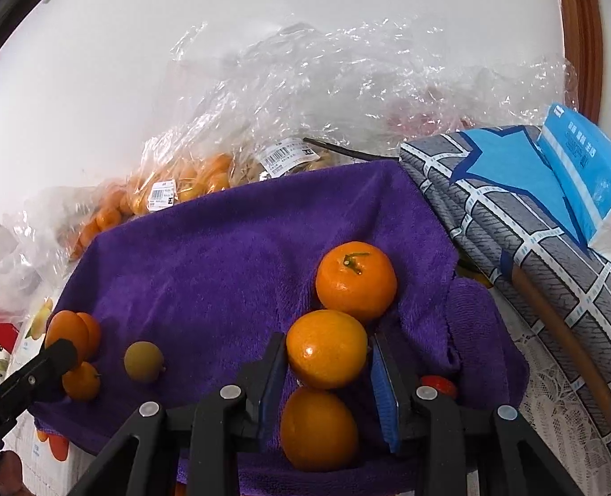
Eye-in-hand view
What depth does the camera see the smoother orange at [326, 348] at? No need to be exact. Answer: 0.10 meters
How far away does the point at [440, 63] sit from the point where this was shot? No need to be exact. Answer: 0.26 meters
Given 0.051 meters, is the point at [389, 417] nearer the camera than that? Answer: no
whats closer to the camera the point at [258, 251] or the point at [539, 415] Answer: the point at [539, 415]
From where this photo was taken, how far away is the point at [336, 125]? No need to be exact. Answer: 0.26 meters
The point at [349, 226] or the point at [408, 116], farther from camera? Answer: the point at [408, 116]
